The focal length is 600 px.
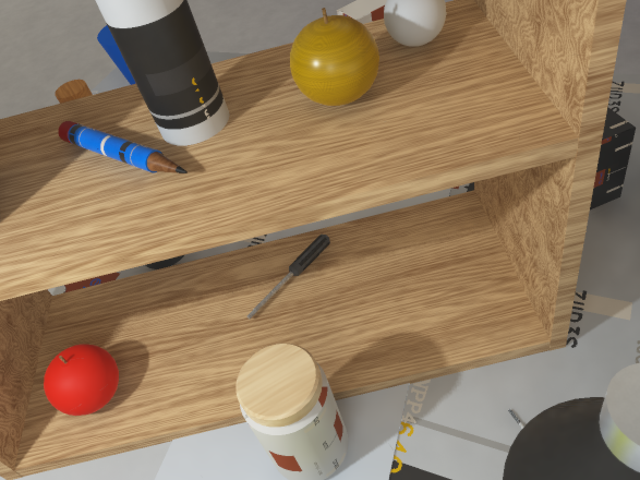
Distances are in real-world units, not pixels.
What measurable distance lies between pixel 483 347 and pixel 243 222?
0.902ft

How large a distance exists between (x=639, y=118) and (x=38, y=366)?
73.7 cm

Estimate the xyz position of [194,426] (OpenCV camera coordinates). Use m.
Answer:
(-0.113, 0.167, 0.539)

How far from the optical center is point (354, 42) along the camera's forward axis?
15.46 inches

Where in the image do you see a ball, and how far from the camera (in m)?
(414, 13), 0.432 m

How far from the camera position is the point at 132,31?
1.223 feet

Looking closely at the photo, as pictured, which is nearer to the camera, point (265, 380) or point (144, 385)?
point (265, 380)

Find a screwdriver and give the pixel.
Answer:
[298,266]

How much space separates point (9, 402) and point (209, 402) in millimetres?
190

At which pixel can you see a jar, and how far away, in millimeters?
(292, 412), 413 millimeters

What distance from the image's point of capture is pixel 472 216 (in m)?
0.641

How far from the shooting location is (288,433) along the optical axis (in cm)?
42.3

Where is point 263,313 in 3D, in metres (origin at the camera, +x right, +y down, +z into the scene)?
(-0.058, 0.075, 0.609)

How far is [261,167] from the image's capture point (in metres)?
0.403

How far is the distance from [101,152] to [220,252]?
0.279 meters

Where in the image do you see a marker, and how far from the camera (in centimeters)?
(118, 148), 42.7 centimeters

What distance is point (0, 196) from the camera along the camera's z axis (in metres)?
0.442

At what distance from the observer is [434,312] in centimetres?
56.9

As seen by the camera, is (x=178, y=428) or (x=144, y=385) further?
(x=144, y=385)

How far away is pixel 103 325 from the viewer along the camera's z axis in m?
0.643

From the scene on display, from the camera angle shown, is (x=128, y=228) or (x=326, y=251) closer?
(x=128, y=228)
